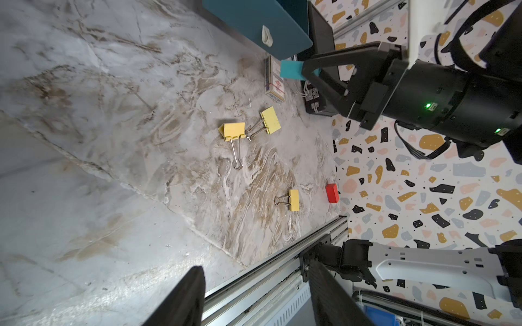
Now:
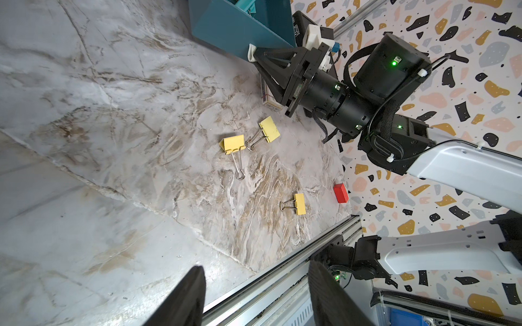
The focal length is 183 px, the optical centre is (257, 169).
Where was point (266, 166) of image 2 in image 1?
[264, 158]
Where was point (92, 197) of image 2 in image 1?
[71, 173]
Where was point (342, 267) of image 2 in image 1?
[330, 267]
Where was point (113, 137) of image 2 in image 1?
[101, 106]
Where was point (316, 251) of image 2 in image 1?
[305, 249]
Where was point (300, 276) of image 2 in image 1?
[288, 273]
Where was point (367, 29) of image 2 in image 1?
[372, 32]
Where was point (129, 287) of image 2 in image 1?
[109, 277]
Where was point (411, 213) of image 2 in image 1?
[396, 217]
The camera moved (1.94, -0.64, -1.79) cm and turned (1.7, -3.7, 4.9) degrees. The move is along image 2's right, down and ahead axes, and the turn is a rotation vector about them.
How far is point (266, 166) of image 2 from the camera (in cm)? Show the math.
Match in image 1: (264, 158)
Lens distortion: small
Corrected for the turn = (264, 158) rotated by (-1.7, 3.7, -4.9) degrees = (275, 162)
Disparity in x = 275 - 266 = 9 px, too small to triangulate
Estimated depth ≈ 42.1 cm
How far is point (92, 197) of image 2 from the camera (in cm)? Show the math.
Match in image 1: (71, 173)
Lens distortion: small
Corrected for the turn = (71, 173) rotated by (-1.7, 3.7, -4.9) degrees = (94, 193)
Disparity in y = 193 - 197 = -4 px, too small to triangulate
Estimated depth ≈ 20.8 cm
